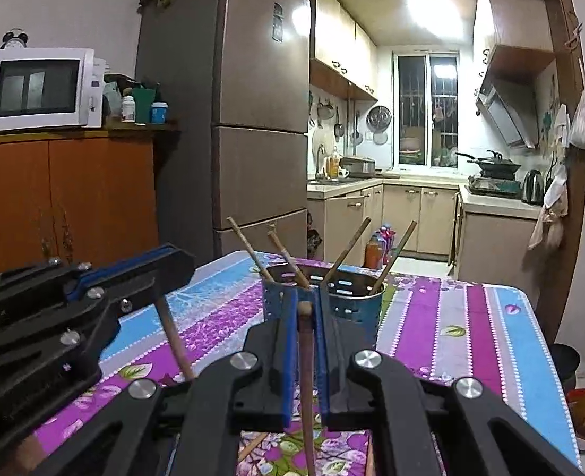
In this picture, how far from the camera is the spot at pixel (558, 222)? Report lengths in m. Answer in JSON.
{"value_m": 1.109}
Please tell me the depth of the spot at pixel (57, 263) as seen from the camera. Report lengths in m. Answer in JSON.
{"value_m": 0.136}
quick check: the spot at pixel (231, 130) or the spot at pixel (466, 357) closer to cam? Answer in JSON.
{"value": "spot at pixel (466, 357)"}
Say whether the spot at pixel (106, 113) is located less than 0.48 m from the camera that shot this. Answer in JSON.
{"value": false}
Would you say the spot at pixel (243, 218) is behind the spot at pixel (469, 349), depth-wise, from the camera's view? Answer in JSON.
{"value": true}
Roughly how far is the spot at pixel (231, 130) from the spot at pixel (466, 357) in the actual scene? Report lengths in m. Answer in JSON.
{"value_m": 0.937}
